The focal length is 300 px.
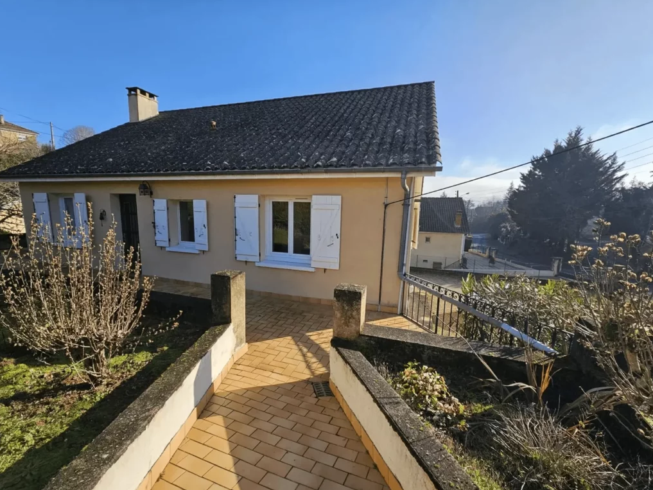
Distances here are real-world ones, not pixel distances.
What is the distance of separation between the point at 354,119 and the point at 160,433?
8.18 metres

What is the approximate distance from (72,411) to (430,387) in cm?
393

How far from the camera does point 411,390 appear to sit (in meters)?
3.14

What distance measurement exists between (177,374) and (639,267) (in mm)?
4846

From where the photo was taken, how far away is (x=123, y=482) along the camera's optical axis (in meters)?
2.10

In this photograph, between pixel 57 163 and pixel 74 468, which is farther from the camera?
pixel 57 163

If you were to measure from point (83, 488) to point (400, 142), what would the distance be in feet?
22.0

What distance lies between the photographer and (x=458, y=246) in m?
31.1

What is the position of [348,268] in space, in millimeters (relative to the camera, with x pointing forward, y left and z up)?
(6433, -476, -496)

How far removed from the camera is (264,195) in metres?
6.88

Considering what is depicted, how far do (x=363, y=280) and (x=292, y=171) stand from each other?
2.71 meters

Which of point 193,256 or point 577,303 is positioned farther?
point 193,256

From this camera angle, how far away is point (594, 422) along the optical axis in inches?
111

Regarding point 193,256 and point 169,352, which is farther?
point 193,256

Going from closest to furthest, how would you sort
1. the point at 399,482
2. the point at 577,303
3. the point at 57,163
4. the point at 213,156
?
the point at 399,482 < the point at 577,303 < the point at 213,156 < the point at 57,163

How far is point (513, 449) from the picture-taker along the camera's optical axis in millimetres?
2385

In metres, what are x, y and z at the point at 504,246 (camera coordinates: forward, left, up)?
(44.71, -26.28, -0.28)

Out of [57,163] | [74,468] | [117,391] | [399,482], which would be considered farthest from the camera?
[57,163]

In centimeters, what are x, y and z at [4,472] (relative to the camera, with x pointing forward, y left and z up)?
(245, 272, -192)

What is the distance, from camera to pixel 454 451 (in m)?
2.47

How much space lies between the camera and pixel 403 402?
2.71 m

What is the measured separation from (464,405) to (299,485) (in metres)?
1.82

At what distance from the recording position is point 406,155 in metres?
5.76
